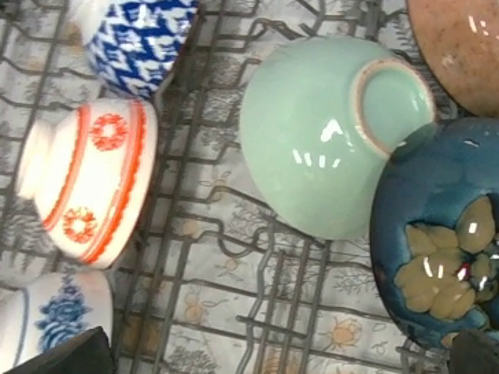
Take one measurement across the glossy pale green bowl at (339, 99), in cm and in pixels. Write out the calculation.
Actual size ≈ 10.3 cm
Edge pixels: (276, 210), (376, 42)
Size in pixels = √((376 − 276)² + (210 − 42)²) = 196 px
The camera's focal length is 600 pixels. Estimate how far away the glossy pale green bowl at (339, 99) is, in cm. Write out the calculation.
Distance from the camera = focal length × actual size ÷ size in pixels = 600 × 10.3 ÷ 196 = 31.5 cm
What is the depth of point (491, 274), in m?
0.25
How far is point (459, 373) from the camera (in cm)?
14.2
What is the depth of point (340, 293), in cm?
37.9
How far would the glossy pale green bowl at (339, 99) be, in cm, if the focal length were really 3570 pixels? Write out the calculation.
Distance from the camera = focal length × actual size ÷ size in pixels = 3570 × 10.3 ÷ 196 = 187.6 cm
